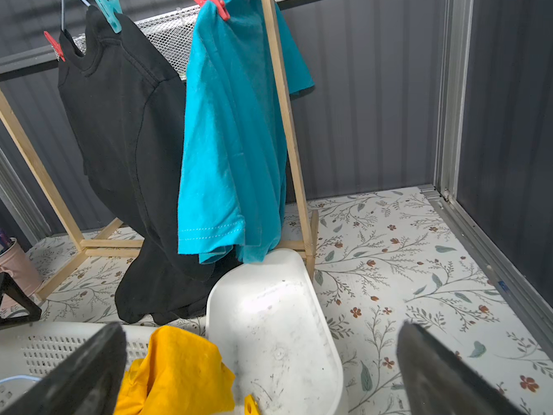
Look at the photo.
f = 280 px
Input: Toward which side edge of the image should the teal clothespin at (109, 6) be moved to line up with the gripper?
Output: right
Input: I'm trying to figure out which is farther from the gripper's fingertips, the yellow plastic clothespin at (250, 403) or the white tray at (267, 328). Which is it?
Output: white tray
Input: Does the yellow plastic clothespin at (250, 403) need to move down or up in the image so that it reaches the teal clothespin at (109, 6)?
Output: up
Input: Does a forward move of 10 cm take the gripper's fingertips past the teal clothespin at (109, 6)?
Output: No.
